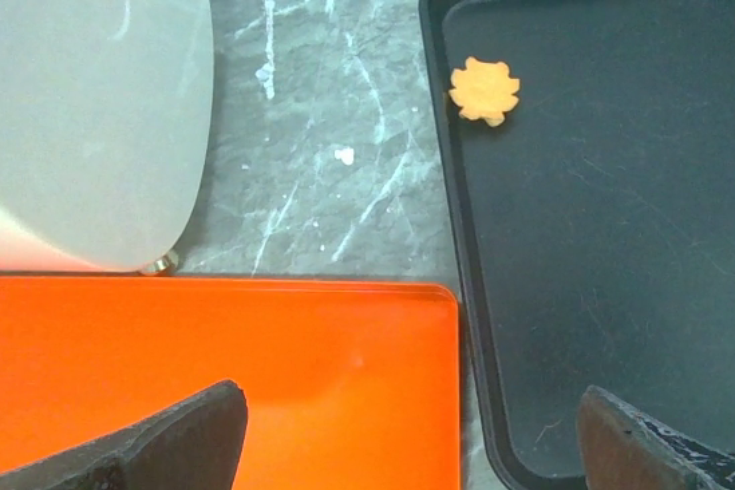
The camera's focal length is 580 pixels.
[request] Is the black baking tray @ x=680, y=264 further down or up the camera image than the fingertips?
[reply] up
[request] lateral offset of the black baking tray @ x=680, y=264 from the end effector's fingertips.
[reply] 15.2 cm to the right
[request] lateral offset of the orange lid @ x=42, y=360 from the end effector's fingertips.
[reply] 22.4 cm to the left
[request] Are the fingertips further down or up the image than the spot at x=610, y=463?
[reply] up
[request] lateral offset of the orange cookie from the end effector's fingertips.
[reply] 3.4 cm to the right
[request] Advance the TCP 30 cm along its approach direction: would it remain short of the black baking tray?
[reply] no
